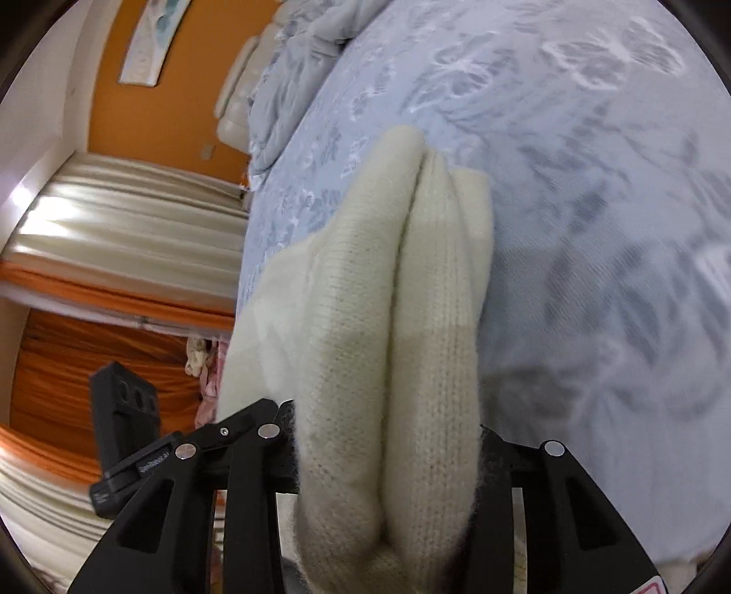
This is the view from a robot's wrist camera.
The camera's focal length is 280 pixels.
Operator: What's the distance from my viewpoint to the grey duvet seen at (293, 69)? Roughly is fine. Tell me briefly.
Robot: Estimated at 32 in.
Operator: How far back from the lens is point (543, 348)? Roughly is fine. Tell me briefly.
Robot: About 5 in from the camera.
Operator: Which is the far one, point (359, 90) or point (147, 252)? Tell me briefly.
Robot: Looks like point (147, 252).
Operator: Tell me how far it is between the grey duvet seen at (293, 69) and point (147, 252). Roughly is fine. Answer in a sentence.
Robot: I get 55 in.
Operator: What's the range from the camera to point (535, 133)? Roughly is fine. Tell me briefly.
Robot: Roughly 5 in.
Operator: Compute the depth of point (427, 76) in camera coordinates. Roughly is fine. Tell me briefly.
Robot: Close to 9 in.
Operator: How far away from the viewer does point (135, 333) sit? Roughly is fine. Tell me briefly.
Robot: 66 in from the camera.
